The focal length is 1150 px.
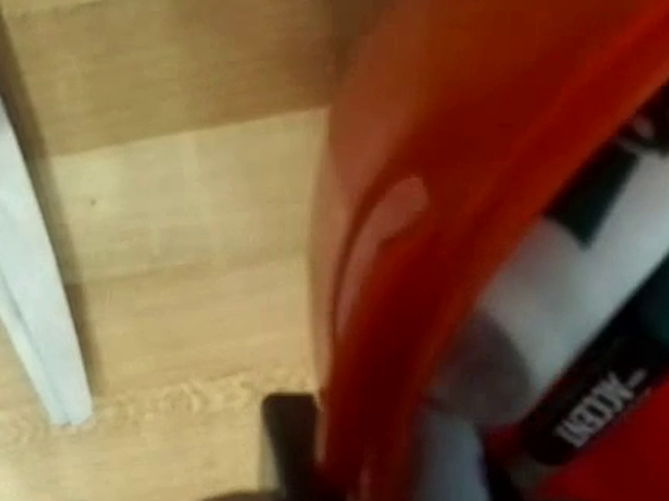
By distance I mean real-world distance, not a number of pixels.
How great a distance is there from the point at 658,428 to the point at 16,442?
0.415ft

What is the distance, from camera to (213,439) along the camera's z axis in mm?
246

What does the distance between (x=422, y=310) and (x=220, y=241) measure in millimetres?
113

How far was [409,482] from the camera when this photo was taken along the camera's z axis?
0.128m

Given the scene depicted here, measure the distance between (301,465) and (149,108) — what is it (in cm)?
8.8

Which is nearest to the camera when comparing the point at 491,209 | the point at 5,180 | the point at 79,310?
the point at 491,209

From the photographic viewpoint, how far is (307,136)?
218 millimetres

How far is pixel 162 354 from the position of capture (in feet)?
0.765

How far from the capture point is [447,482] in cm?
12.8

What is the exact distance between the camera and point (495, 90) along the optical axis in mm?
117

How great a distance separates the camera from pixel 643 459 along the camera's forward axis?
204 mm

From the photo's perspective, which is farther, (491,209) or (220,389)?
(220,389)

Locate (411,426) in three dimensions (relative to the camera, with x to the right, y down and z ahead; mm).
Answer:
(8, 19, 123)

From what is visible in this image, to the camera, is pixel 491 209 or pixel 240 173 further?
pixel 240 173

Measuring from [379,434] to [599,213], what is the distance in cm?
3.2

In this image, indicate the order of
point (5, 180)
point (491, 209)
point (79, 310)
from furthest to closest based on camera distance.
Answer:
1. point (79, 310)
2. point (5, 180)
3. point (491, 209)

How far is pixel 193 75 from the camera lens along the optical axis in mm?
208

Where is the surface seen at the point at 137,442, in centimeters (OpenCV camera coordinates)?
(-4.2, 4.1, 24.2)

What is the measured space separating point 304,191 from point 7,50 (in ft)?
0.202

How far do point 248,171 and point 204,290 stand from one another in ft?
0.088

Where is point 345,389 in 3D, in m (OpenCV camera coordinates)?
(0.001, 0.015, 0.125)

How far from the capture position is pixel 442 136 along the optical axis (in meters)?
0.121

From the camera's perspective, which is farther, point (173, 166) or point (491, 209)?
point (173, 166)
